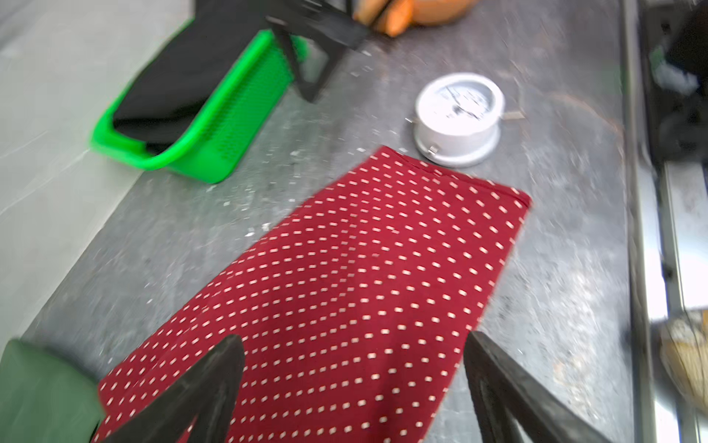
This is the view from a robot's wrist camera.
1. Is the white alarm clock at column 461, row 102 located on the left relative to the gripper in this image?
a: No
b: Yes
a
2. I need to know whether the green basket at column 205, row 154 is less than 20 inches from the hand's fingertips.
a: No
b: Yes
b
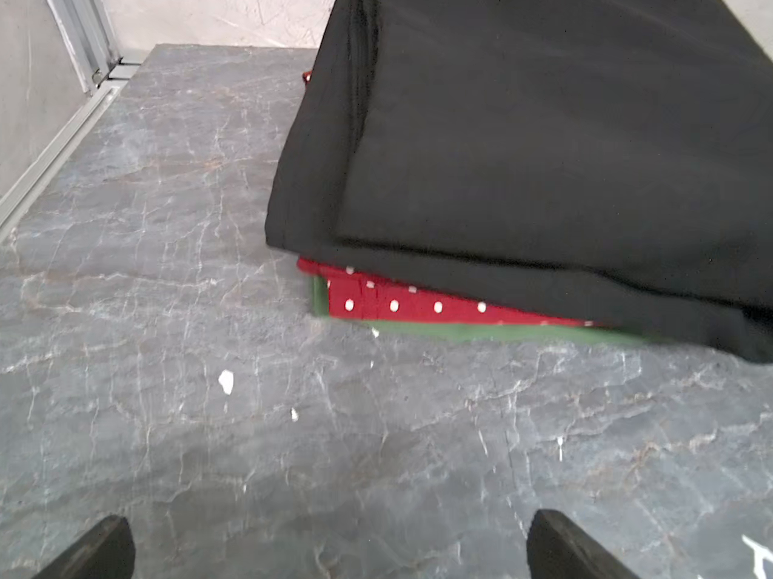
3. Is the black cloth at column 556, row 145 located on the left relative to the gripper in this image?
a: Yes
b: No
b
